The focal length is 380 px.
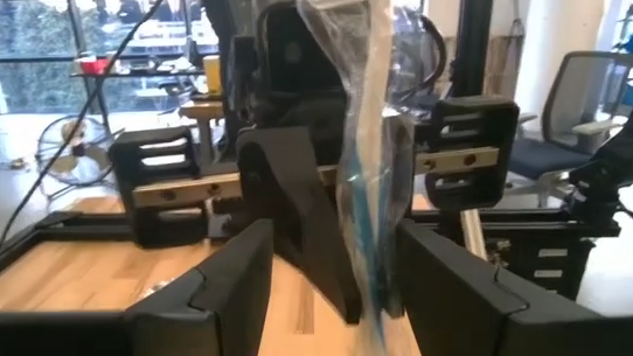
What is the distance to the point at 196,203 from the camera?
0.177m

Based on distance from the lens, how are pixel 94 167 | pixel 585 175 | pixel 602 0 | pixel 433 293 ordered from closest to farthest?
pixel 433 293 < pixel 585 175 < pixel 94 167 < pixel 602 0

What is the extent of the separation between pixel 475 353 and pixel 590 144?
9.250 feet

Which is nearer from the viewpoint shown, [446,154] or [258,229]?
[258,229]

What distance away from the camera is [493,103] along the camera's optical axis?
0.594ft

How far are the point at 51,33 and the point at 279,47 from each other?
459.7 cm

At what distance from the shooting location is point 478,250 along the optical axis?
1.870 ft

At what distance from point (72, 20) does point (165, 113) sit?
128.8 centimetres

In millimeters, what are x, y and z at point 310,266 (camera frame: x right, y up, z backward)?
(-2, -31, -131)

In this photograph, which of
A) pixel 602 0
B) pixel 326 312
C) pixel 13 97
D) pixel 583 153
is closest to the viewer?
pixel 326 312

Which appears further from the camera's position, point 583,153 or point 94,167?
point 94,167

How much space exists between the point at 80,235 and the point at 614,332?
0.778 metres

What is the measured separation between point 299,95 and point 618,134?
0.648 m

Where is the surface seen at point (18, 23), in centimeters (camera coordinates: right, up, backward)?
(-303.0, 156.5, -366.9)

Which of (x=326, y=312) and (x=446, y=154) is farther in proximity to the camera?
(x=326, y=312)

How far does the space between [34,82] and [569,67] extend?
4822 mm

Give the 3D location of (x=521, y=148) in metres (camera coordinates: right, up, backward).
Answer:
(1.333, 0.191, -2.488)

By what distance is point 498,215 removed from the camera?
68.3 centimetres

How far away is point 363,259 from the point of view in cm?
10.6

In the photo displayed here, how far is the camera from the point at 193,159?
0.569ft

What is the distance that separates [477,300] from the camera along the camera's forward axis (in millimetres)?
66

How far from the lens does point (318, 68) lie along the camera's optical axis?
179 millimetres

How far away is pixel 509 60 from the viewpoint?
4.310 m
